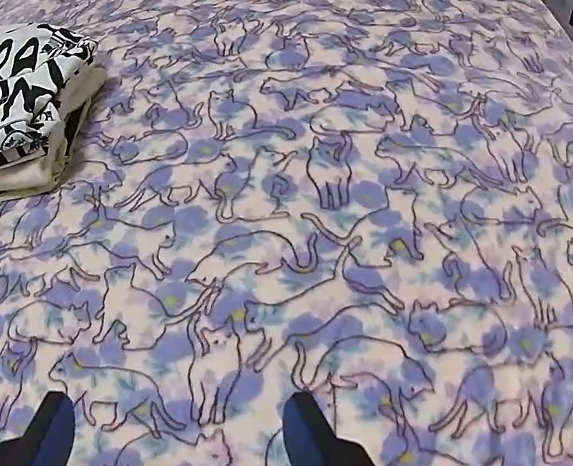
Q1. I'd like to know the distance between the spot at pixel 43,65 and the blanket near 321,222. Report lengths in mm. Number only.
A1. 445

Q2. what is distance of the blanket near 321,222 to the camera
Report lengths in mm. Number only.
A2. 511

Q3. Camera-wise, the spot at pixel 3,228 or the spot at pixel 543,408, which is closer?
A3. spot at pixel 543,408

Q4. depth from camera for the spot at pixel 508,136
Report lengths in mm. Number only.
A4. 562

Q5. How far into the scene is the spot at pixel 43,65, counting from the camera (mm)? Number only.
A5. 533

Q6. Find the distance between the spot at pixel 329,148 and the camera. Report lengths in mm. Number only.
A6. 569

